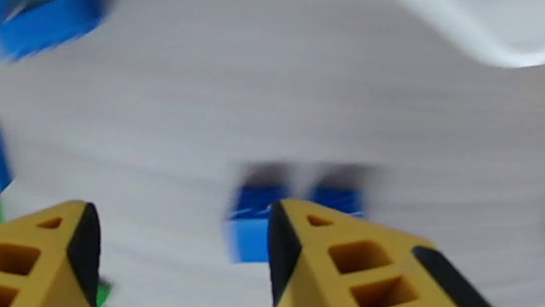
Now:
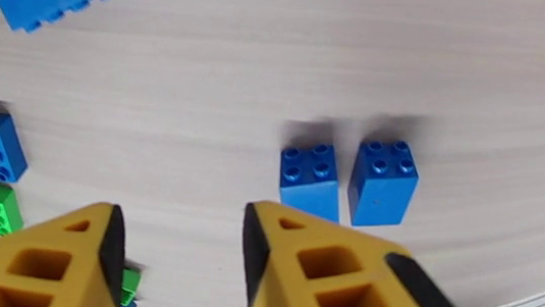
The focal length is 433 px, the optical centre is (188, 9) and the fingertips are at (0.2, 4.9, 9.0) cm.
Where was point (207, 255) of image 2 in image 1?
[172, 277]
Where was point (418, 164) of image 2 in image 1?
[369, 210]
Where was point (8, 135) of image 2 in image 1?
out of view
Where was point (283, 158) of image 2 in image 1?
[242, 194]
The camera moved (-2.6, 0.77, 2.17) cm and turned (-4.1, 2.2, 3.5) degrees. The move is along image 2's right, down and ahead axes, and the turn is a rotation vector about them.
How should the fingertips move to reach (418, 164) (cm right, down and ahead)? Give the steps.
Match in image 1: (369, 210)
Lens distortion: too large to triangulate
Estimated depth ≈ 21.8 cm
Right of the camera ≈ 13.8 cm
Down from the camera ≈ 9.3 cm
Offset = (right, down, depth) − fingertips = (13.8, 9.3, 21.8) − (0.2, 4.9, 9.0) = (13.6, 4.4, 12.8) cm
Would the fingertips close on that exact spot? no
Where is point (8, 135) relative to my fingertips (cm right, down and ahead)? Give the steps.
Match in image 1: out of view, so can't triangulate
Estimated depth ≈ 26.1 cm
Right of the camera ≈ -12.1 cm
Down from the camera ≈ 8.4 cm
Offset = (right, down, depth) − fingertips = (-12.1, 8.4, 26.1) − (0.2, 4.9, 9.0) = (-12.3, 3.5, 17.1) cm
Would the fingertips close on that exact spot? no
